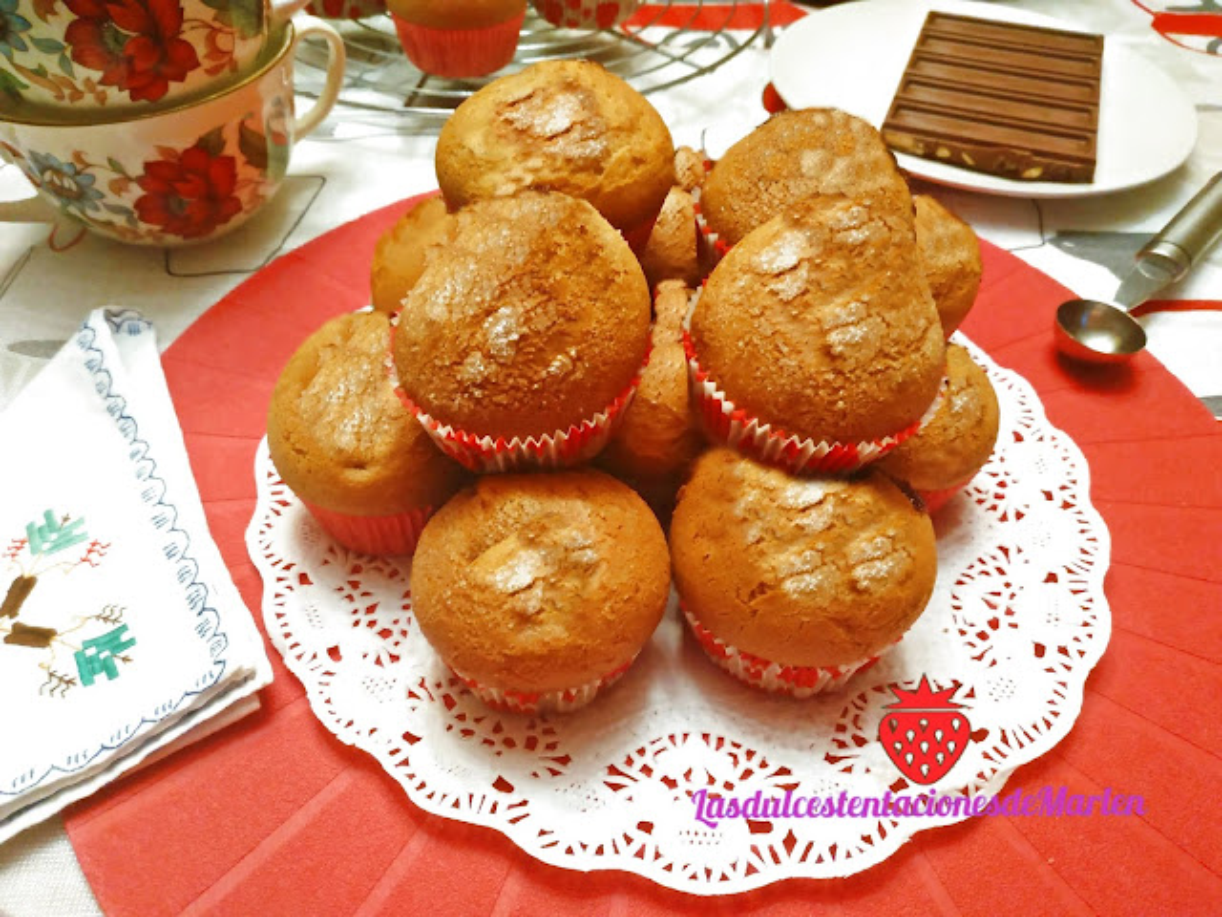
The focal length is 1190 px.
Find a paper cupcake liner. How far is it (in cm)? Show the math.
Position in the image: (518, 446)
Edges: (403, 405), (608, 440)
Span in pixels = sqrt((608 - 403)^2 + (440 - 405)^2) = 208 px
Physical span ≈ 5.8 cm
Depth = focal length * physical span / span in pixels = 1190 * 5.8 / 208 = 33.2 cm
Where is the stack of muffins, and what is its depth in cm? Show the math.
Position in the image: (652, 388)
Edges: (268, 423), (984, 377)
Span in pixels = sqrt((984 - 268)^2 + (423 - 377)^2) = 717 px
Physical span ≈ 20.0 cm
Depth = focal length * physical span / span in pixels = 1190 * 20.0 / 717 = 33.2 cm
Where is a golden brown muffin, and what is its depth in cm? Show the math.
Position in the image: (800, 560)
Edges: (671, 532), (932, 591)
Span in pixels = sqrt((932 - 671)^2 + (591 - 532)^2) = 268 px
Physical span ≈ 7.3 cm
Depth = focal length * physical span / span in pixels = 1190 * 7.3 / 268 = 32.4 cm
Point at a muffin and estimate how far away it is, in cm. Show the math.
Position in the image: (818, 339)
Edges: (770, 461), (869, 205)
Span in pixels = sqrt((869 - 770)^2 + (461 - 205)^2) = 274 px
Physical span ≈ 7.5 cm
Depth = focal length * physical span / span in pixels = 1190 * 7.5 / 274 = 32.6 cm
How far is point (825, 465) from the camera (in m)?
0.34
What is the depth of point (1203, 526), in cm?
39.2
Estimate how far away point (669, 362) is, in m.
0.35
